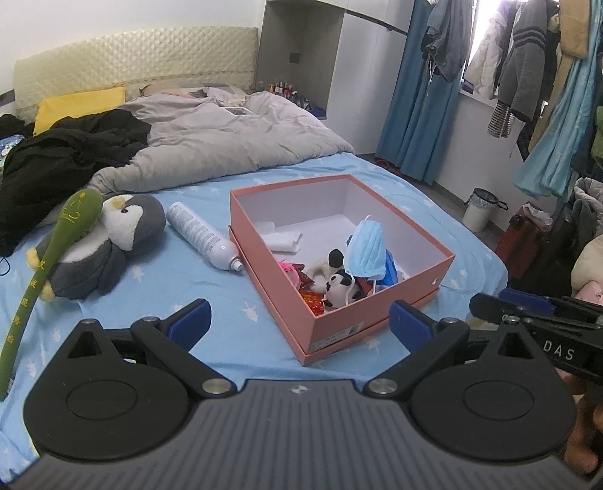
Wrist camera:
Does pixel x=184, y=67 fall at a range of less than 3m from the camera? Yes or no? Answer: yes
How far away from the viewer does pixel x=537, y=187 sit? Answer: That's 894mm.
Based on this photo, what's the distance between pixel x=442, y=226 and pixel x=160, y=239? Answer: I'd say 762mm.
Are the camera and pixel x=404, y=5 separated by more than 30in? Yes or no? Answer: yes
